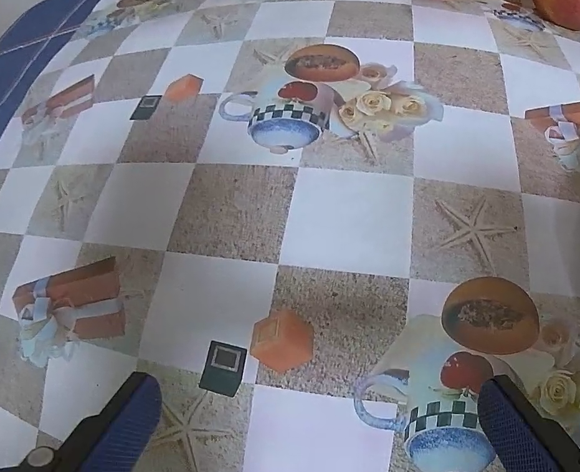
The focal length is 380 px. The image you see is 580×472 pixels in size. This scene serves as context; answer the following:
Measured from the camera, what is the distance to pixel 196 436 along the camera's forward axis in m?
0.163

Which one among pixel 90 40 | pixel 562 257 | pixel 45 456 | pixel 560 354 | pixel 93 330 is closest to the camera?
pixel 45 456

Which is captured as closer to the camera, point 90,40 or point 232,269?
point 232,269

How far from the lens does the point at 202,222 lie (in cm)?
21.5

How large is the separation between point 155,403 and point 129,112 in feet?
0.781

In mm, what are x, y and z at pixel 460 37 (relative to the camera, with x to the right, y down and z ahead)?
(130, -159, 250)

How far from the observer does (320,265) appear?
19.3 cm

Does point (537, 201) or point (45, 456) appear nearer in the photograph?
point (45, 456)

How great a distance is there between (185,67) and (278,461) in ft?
0.926

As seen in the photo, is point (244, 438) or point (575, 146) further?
point (575, 146)

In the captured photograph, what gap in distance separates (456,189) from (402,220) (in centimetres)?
3.9

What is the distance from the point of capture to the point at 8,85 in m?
0.356

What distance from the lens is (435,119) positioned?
223 mm

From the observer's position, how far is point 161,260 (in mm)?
208

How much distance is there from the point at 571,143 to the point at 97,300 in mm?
319

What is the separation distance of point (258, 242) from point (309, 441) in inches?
4.11

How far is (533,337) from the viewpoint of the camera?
158 millimetres

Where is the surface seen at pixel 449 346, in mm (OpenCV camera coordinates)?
(75, 52, 164)

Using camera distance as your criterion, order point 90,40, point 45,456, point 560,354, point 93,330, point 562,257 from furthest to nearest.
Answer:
1. point 90,40
2. point 93,330
3. point 562,257
4. point 560,354
5. point 45,456

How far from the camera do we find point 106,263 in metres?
0.214

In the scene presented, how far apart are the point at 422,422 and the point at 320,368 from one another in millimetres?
54

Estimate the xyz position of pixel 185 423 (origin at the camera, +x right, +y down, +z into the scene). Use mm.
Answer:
(-52, 91, 167)

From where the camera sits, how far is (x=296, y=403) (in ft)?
0.537
